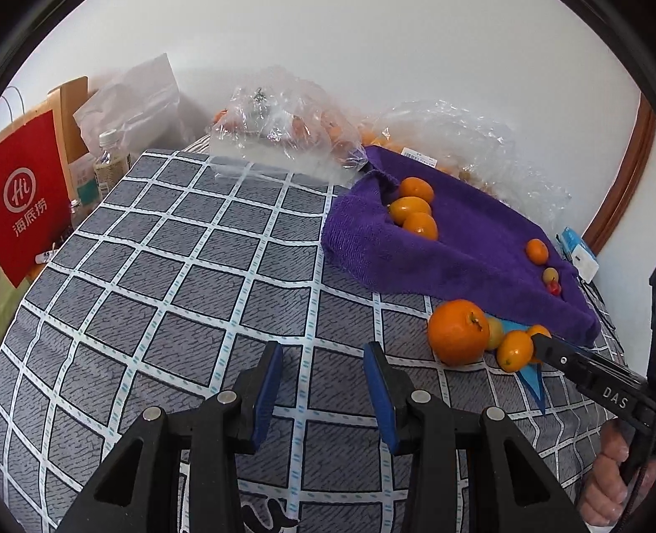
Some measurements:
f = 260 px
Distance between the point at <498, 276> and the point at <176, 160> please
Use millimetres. 313 mm
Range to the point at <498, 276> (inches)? 6.7 in
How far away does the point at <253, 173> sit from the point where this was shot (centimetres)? 23.1 cm
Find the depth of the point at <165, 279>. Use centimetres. 13.5 cm
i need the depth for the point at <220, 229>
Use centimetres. 17.9 cm
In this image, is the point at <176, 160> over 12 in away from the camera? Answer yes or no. no
